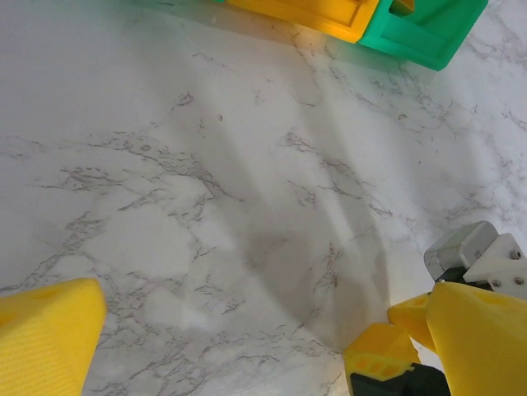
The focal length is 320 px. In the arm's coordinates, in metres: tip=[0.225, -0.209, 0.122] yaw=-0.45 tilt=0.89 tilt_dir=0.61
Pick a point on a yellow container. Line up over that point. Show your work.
Yellow container: pixel (341, 18)
Going straight down, the gripper lands at: (169, 283)
Gap right in the picture ≈ 0.110 m
Gap up in the picture ≈ 0.203 m
Picture right, in the arm's axes = (cos(yaw), sin(yaw)) = (cos(-0.45), sin(-0.45)) = (0.900, -0.435)
Picture up, in the arm's axes = (-sin(yaw), cos(yaw)) = (0.435, 0.900)
Move = gap right × picture right + gap up × picture up = 0.110 × (0.900, -0.435) + 0.203 × (0.435, 0.900) = (0.187, 0.135) m
Goal = tip + move = (0.225, -0.209) + (0.187, 0.135) = (0.412, -0.074) m
Length of the move = √(0.187² + 0.135²) = 0.231 m
Already lined up (within 0.02 m)? 0.231 ≥ 0.02, so no
